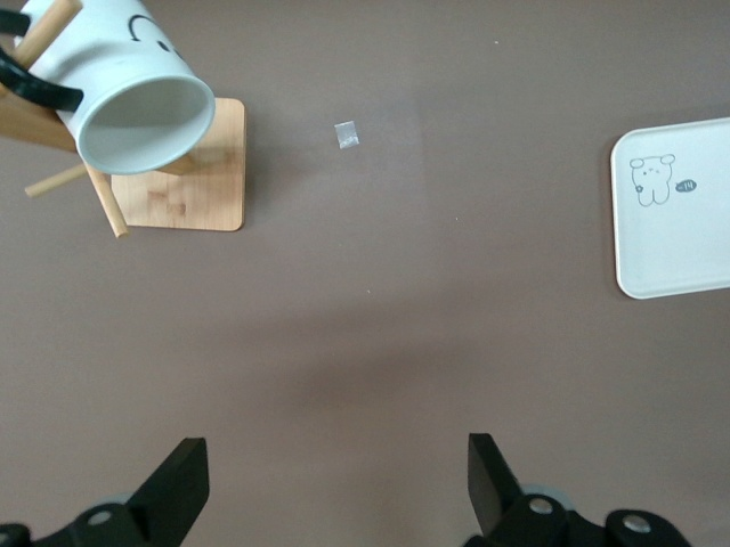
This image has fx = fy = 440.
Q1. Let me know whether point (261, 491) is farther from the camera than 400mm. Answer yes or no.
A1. yes

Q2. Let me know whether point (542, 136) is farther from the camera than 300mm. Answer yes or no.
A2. yes

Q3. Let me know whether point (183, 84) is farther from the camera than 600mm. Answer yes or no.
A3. no

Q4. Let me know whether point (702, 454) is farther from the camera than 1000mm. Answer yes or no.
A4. no

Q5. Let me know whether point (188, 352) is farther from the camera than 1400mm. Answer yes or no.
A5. no

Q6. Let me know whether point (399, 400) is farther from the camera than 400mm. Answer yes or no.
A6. yes

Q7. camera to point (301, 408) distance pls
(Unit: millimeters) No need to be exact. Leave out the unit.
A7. 601

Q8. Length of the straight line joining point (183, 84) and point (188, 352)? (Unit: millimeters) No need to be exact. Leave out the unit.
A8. 412

